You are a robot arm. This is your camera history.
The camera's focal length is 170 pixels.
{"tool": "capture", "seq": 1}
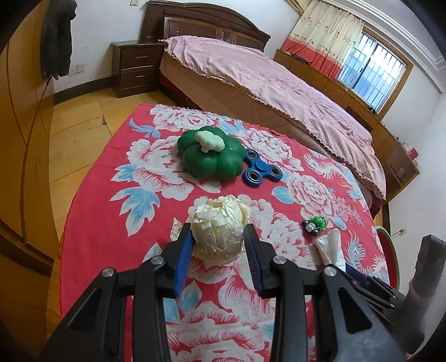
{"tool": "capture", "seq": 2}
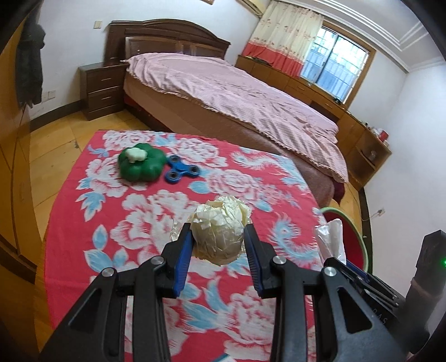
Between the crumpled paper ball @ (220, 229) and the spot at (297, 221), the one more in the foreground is the crumpled paper ball @ (220, 229).
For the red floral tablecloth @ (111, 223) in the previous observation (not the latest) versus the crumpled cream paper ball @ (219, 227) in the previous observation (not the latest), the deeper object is the red floral tablecloth.
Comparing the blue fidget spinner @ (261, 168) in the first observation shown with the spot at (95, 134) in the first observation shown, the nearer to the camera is the blue fidget spinner @ (261, 168) in the first observation shown.
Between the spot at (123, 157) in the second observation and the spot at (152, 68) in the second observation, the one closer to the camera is the spot at (123, 157) in the second observation.
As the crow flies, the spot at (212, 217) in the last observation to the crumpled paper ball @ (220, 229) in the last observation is 1.0 centimetres.
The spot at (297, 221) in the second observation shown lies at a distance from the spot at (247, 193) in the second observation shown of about 12.3 centimetres.
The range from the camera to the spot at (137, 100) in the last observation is 122.5 centimetres.
